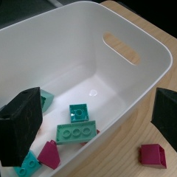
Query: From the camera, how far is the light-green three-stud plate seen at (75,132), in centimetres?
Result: Roughly 25 centimetres
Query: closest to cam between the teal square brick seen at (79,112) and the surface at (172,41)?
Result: The teal square brick seen at (79,112)
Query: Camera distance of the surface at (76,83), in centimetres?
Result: Roughly 34 centimetres
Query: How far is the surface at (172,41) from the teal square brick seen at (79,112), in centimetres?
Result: Roughly 36 centimetres
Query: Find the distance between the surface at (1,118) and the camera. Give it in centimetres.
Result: Roughly 6 centimetres
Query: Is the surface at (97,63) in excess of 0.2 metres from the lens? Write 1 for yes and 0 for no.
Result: 1
